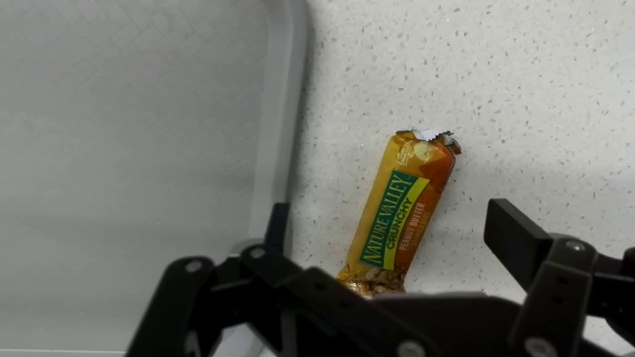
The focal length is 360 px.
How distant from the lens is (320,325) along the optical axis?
0.082 m

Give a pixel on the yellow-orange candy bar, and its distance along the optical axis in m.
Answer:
(396, 213), 0.232 m

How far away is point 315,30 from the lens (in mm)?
215

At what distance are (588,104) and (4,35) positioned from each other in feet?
1.178

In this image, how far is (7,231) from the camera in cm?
22.6

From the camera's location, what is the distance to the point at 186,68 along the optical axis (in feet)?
0.689

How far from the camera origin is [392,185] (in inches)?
8.95

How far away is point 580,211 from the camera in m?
0.277

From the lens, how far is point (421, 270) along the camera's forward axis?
0.915 feet

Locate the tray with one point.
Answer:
(279, 114)

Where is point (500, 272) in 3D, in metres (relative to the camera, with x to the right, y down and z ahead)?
(0.143, 0.078, 0.287)

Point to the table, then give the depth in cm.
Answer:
[525, 74], 23.8 cm

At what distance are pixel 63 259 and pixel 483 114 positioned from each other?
0.294 m

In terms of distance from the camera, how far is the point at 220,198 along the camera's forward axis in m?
0.237

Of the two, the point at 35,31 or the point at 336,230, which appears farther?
the point at 336,230

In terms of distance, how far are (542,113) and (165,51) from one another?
24.6 centimetres

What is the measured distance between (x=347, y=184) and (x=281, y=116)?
70 millimetres

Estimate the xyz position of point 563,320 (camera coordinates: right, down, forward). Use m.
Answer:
(0.051, 0.030, 0.076)

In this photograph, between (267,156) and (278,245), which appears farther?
(267,156)
